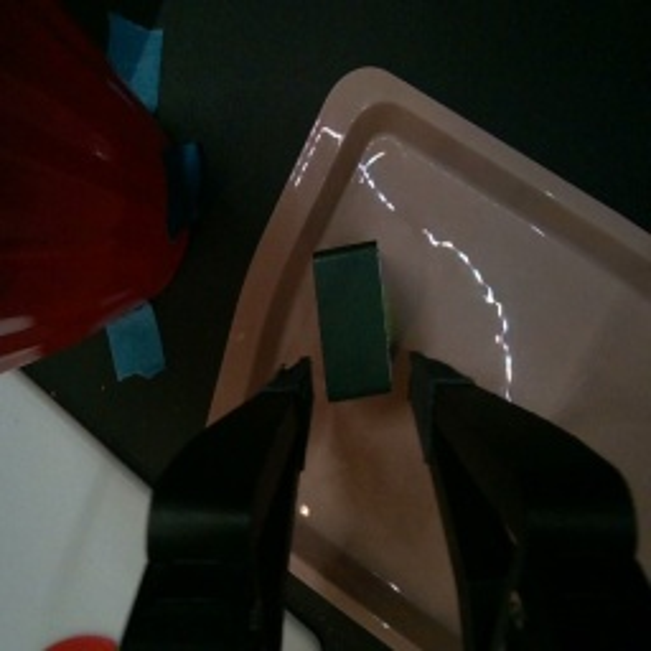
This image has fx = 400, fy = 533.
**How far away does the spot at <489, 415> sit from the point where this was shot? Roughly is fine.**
Looks like 9 cm.

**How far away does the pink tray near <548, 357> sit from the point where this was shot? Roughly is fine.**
Looks like 16 cm.

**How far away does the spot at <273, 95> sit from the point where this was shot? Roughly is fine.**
Looks like 16 cm.

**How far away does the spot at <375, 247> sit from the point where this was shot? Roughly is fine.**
Looks like 13 cm.

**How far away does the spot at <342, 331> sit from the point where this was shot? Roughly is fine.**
Looks like 13 cm.

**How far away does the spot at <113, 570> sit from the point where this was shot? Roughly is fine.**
Looks like 18 cm.

